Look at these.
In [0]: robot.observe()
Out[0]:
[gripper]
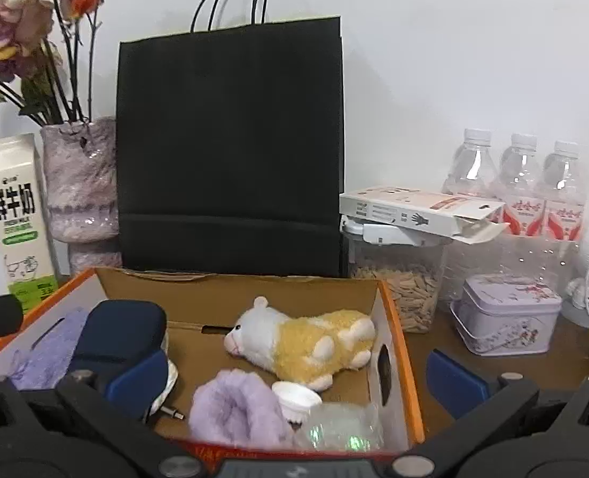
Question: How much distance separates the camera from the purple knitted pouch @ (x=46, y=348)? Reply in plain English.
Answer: 29.0 cm.

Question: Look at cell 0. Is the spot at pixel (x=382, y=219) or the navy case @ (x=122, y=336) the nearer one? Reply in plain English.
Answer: The nearer one is the navy case @ (x=122, y=336).

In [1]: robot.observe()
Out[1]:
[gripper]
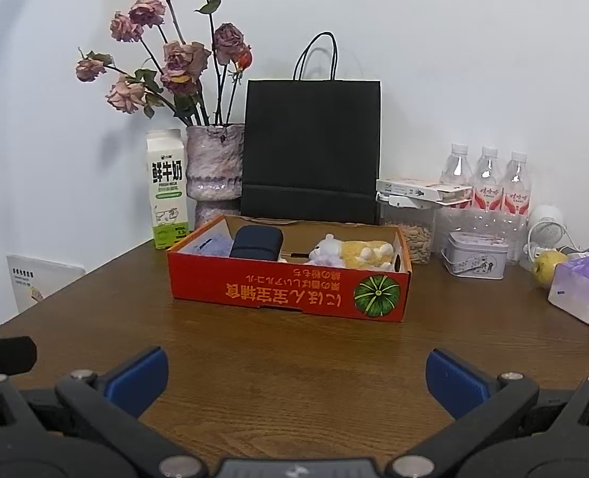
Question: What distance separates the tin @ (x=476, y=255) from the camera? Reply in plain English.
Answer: Estimated at 63.7 cm.

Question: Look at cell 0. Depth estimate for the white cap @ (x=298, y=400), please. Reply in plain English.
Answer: It's about 27.5 cm away.

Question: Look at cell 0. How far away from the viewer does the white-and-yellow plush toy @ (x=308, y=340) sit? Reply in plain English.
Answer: Close to 31.3 cm.

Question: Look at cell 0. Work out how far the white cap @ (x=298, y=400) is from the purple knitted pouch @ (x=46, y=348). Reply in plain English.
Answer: It's about 22.2 cm.

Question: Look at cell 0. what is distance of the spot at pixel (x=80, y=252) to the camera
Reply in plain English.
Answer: Somewhere near 45.0 cm.

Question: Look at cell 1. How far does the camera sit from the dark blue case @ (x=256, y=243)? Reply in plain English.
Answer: The depth is 58.6 cm.

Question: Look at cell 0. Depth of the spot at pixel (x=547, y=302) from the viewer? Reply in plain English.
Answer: 35.0 cm from the camera.

